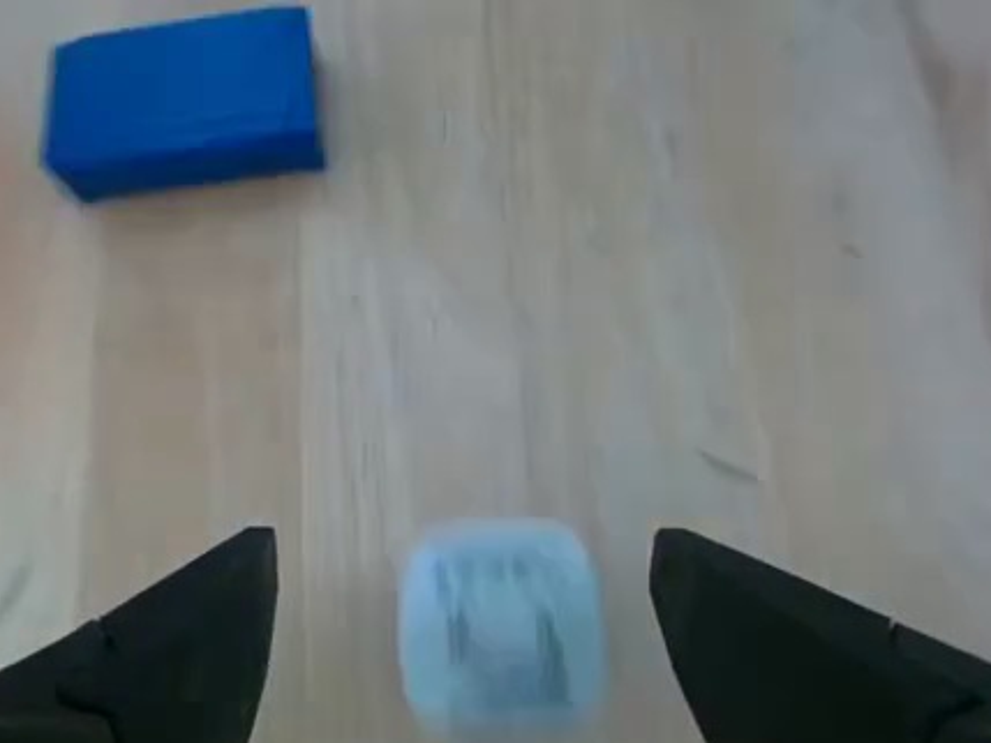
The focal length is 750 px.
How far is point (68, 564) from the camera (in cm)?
15.3
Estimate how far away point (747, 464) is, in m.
0.142
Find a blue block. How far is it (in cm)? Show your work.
Position in the image: (181, 95)
Opposite edges: (48, 122), (314, 86)
Apparent size = √((314 - 48)² + (122 - 86)²) = 268 px
True size ≈ 6.0 cm
Depth = focal length × true size / apparent size = 750 × 6.0 / 268 = 16.8 cm
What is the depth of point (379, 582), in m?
0.144
